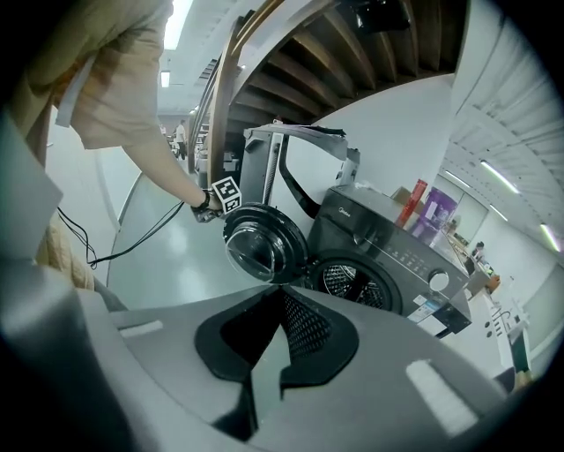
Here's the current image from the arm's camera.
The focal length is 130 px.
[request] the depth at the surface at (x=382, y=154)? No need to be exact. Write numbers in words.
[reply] One thousand two hundred twenty-five millimetres
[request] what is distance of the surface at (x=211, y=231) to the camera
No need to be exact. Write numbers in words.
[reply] One thousand three hundred eighty-three millimetres
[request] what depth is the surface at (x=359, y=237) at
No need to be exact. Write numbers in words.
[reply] Four hundred seventeen millimetres
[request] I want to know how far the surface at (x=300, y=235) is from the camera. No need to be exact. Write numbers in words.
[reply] Five hundred nineteen millimetres
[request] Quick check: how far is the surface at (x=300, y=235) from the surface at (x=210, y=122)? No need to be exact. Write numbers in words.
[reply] One thousand four hundred thirty-five millimetres
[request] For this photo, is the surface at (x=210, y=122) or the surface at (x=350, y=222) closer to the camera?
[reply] The surface at (x=350, y=222)
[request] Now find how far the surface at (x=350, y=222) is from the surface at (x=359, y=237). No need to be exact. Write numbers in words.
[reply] Sixty-two millimetres
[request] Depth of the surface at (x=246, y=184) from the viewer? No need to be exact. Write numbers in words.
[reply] Nine hundred thirty-three millimetres
